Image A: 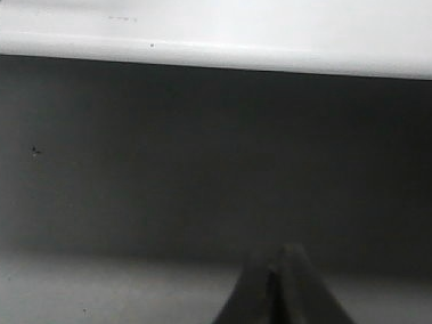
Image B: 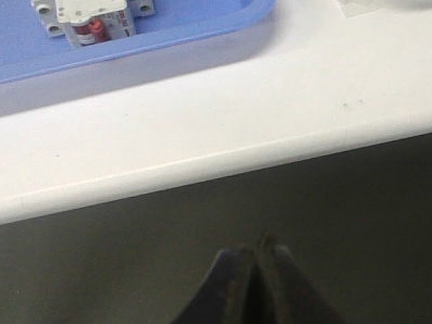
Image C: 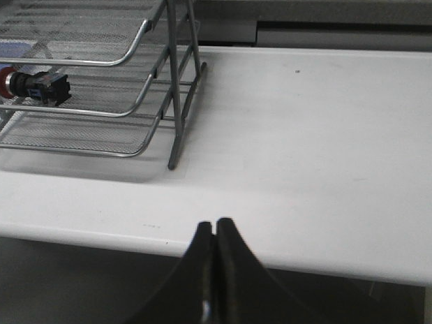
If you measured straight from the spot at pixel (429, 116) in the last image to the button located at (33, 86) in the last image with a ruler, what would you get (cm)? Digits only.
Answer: 55.4
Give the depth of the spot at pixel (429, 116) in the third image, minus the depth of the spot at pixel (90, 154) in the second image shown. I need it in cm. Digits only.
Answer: 18.9
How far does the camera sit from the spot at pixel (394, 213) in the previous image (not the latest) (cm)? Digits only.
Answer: 105.1
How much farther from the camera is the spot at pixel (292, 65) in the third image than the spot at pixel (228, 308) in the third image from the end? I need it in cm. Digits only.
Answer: 56.3
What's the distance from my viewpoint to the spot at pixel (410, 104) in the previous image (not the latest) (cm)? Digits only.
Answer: 33.9
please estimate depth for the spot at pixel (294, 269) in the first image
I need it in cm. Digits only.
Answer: 10.1
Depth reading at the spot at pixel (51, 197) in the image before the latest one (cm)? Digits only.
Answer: 33.5
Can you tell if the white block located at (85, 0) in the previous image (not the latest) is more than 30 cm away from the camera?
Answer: yes
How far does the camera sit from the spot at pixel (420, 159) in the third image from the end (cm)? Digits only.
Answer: 106.5
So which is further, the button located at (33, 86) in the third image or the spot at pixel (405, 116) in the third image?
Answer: spot at pixel (405, 116) in the third image
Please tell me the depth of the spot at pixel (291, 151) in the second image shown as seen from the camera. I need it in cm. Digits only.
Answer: 33.5
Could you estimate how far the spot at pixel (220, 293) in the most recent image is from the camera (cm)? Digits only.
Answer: 9.3
